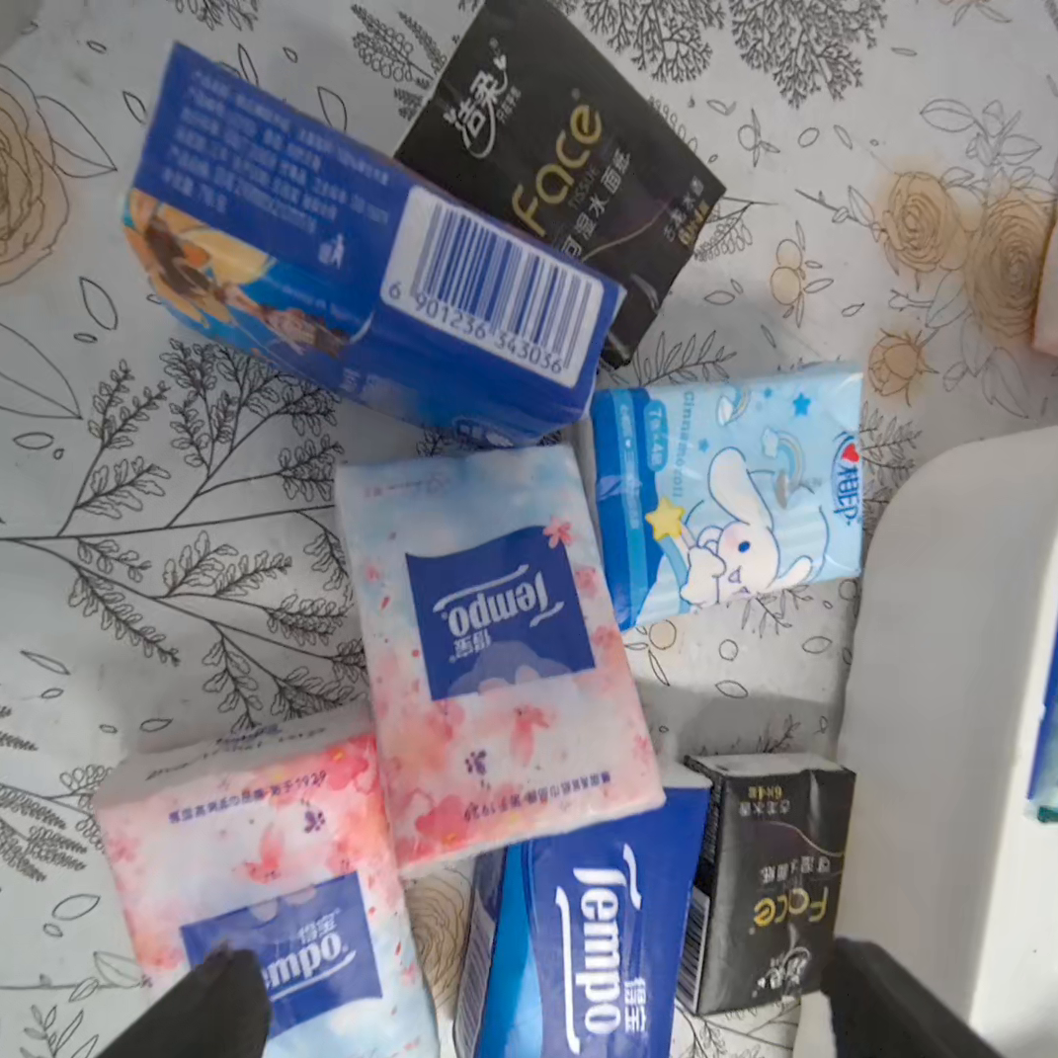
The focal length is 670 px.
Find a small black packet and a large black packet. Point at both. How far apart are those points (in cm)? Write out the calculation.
Small black packet: at (773, 883), depth ~ 17.6 cm
Large black packet: at (565, 155), depth ~ 13.7 cm
Difference in the image plane ~ 16.6 cm
Depth difference = 17.6 - 13.7 = 3.9 cm
Distance = sqrt(difference in the image plane**2 + depth difference**2) = sqrt(16.6**2 + 3.9**2) = 17.1 cm
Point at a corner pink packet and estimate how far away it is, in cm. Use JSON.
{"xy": [269, 894], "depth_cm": 12.8}
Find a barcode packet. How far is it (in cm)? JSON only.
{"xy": [373, 267], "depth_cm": 10.3}
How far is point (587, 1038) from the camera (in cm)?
15.6
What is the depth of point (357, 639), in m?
0.159
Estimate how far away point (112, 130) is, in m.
0.132
